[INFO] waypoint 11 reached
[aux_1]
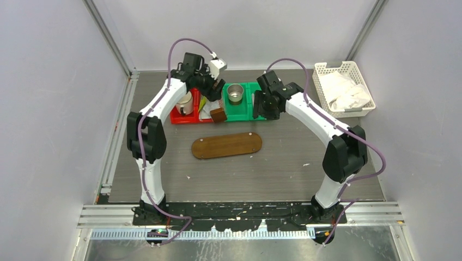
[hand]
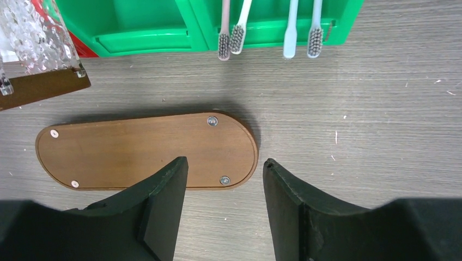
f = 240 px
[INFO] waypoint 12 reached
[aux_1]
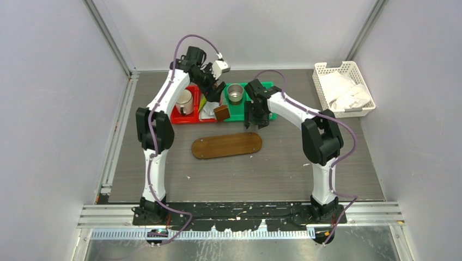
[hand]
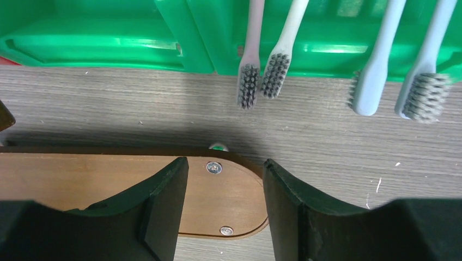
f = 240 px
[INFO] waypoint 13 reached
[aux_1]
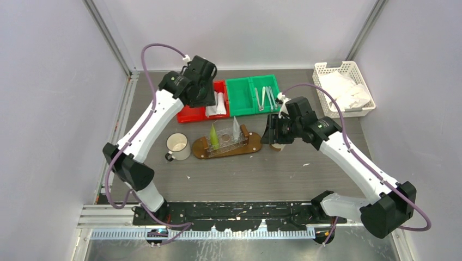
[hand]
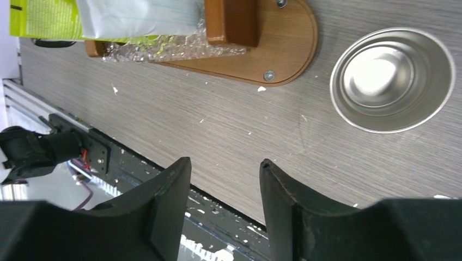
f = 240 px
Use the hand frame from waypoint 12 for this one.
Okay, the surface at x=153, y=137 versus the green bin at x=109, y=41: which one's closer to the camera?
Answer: the green bin at x=109, y=41
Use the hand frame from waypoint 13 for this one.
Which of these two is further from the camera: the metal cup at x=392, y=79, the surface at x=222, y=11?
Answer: the metal cup at x=392, y=79
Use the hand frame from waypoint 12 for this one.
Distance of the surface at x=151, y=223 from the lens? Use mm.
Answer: 79 mm
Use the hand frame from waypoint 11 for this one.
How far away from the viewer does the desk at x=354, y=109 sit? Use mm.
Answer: 250 mm
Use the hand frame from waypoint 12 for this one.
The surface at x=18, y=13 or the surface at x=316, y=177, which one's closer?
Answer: the surface at x=18, y=13
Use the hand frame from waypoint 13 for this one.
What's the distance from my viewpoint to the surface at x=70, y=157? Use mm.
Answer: 487 mm
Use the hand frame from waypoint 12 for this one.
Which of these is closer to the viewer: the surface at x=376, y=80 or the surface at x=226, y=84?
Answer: the surface at x=376, y=80
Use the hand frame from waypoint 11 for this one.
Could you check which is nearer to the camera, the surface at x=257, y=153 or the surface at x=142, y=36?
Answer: the surface at x=142, y=36
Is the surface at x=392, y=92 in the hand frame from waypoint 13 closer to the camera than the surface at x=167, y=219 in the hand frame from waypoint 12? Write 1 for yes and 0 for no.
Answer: 0
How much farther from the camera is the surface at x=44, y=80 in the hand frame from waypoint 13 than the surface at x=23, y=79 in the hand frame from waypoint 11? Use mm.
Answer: 368 mm
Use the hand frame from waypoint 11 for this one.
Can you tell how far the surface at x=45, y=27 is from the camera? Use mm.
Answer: 195 mm
